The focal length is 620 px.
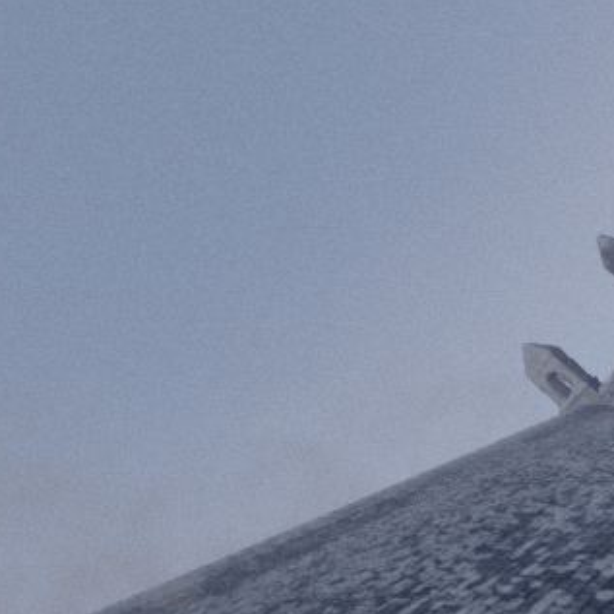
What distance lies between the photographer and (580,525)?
10.8m

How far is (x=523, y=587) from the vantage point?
8.63 m

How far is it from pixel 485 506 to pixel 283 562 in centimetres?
481

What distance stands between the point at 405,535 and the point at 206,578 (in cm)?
426

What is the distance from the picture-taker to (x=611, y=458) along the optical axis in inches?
610

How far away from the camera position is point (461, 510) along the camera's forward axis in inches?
537

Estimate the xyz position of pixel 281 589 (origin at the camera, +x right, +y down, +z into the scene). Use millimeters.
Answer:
(-467, 5346, 11044)

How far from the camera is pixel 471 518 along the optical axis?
42.2ft

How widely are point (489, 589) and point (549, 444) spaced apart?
1139 centimetres

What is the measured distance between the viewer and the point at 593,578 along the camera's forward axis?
841 cm

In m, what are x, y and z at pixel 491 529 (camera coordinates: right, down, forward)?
(3.77, 4.58, 11.76)

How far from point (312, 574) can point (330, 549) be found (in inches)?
57.7

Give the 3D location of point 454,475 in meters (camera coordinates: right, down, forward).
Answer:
(4.41, 5.07, 17.51)

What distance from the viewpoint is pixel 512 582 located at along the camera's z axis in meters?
8.95

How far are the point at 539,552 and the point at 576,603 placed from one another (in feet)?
7.24

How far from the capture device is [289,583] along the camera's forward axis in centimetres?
1127

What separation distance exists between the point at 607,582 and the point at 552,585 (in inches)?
31.0

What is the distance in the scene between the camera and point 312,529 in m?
14.3
